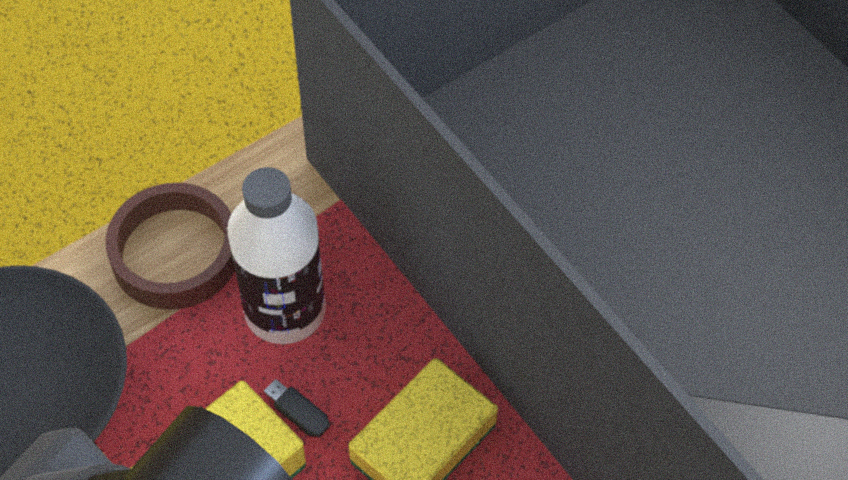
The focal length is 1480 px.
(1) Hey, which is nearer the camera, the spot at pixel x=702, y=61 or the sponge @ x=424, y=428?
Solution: The sponge @ x=424, y=428, it seems.
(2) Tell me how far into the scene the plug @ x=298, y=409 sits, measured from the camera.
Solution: Around 39.2 inches.
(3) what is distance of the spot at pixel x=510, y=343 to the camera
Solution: I'd estimate 37.2 inches.
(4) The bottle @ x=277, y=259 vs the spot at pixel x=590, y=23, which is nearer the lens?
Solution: the bottle @ x=277, y=259
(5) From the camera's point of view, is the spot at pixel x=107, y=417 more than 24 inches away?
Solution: Yes.
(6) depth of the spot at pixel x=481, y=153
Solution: I'd estimate 44.0 inches.
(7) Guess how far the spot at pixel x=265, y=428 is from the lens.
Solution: Roughly 37.7 inches.
